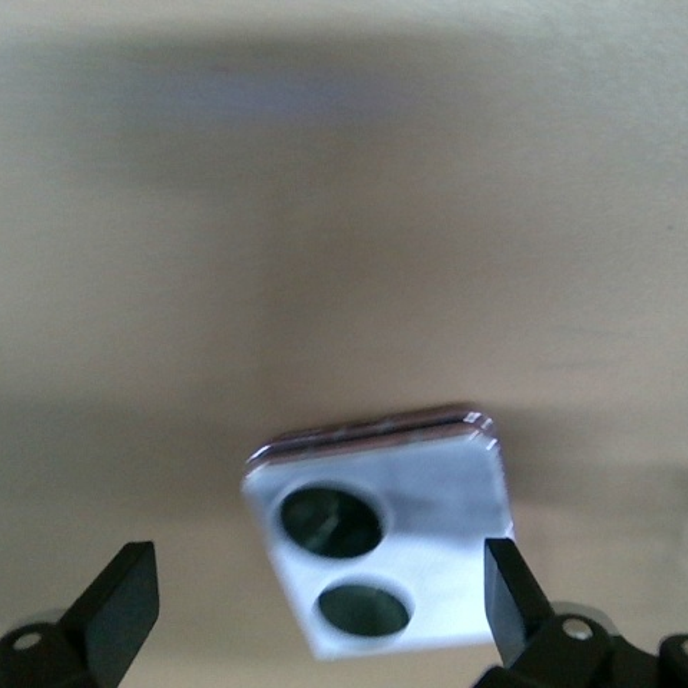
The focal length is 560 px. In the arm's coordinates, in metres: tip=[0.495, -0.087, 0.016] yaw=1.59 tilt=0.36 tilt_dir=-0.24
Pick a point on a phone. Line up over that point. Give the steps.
Phone: at (383, 528)
Spot straight below the gripper: (327, 512)
Offset right in the image ≈ 0.018 m
Offset up in the image ≈ -0.005 m
Image right, in the arm's axes = (cos(yaw), sin(yaw)) = (cos(1.59), sin(1.59)) = (-0.019, 1.000)
Image up, in the arm's axes = (-sin(yaw), cos(yaw)) = (-1.000, -0.019)
Move = offset right × image right + offset up × image up = 0.018 × (-0.019, 1.000) + (-0.005) × (-1.000, -0.019) = (0.005, 0.018) m
Goal = tip + move = (0.495, -0.087) + (0.005, 0.018) = (0.500, -0.069) m
Distance to move = √(0.005² + 0.018²) = 0.019 m
Lined up before the move (within 0.02 m)? 0.019 < 0.02, so yes
